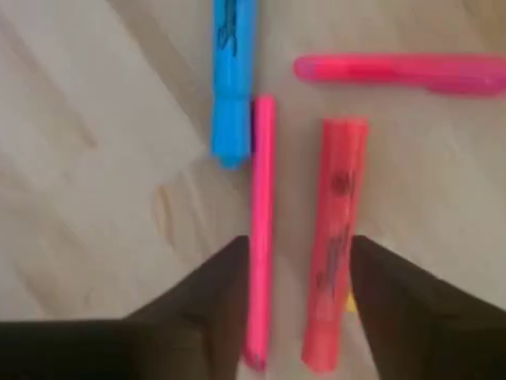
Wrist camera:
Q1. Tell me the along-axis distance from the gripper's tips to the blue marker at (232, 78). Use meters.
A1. 0.049 meters

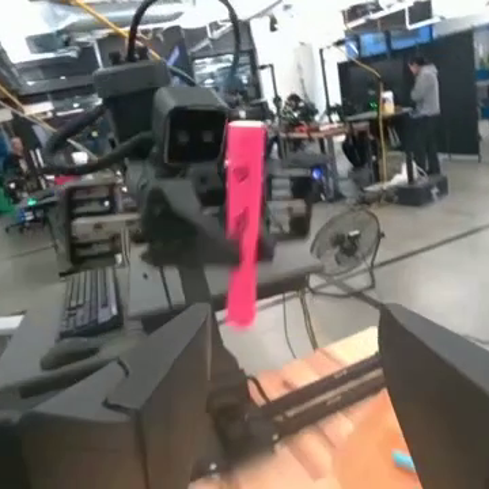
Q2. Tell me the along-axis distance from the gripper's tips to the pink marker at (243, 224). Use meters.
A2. 0.145 meters

